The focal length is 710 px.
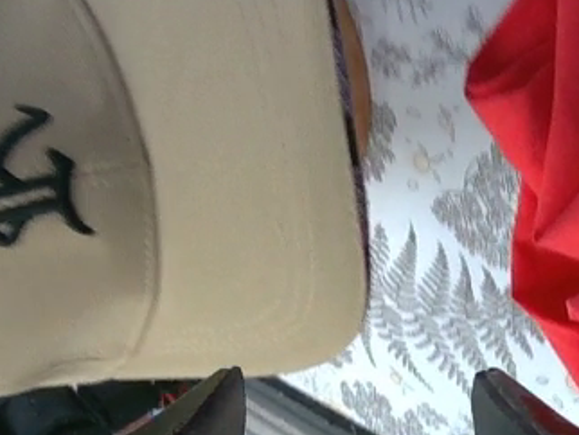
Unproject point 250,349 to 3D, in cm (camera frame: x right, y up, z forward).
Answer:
(-1.3, -4.6, 24.4)

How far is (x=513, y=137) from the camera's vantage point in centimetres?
22.2

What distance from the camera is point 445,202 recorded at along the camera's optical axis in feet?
1.040

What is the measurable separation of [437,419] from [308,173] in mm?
230

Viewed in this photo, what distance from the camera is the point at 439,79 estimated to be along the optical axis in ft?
0.964

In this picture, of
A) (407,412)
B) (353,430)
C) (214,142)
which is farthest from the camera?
(353,430)

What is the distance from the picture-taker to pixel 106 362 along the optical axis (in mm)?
262

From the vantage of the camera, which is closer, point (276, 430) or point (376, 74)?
point (376, 74)

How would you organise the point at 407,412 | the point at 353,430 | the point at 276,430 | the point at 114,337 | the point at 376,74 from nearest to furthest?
1. the point at 114,337
2. the point at 376,74
3. the point at 407,412
4. the point at 353,430
5. the point at 276,430

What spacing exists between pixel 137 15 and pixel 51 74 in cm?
3.2

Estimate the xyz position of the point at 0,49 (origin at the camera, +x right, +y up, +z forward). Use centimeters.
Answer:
(-8.8, 5.1, 23.0)

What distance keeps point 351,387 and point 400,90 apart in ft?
0.686

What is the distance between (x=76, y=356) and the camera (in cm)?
25.6

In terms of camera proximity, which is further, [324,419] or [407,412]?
[324,419]

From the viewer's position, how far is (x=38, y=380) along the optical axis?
25.8 centimetres

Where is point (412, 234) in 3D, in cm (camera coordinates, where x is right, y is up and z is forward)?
(6.1, -0.9, 34.3)

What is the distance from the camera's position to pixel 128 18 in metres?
0.229

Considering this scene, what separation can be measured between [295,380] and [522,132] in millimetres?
316

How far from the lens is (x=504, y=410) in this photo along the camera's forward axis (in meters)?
0.111

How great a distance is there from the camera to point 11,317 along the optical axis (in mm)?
238

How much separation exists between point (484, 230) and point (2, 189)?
0.628 ft

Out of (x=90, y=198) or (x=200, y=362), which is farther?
(x=200, y=362)

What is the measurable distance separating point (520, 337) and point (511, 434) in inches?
8.71
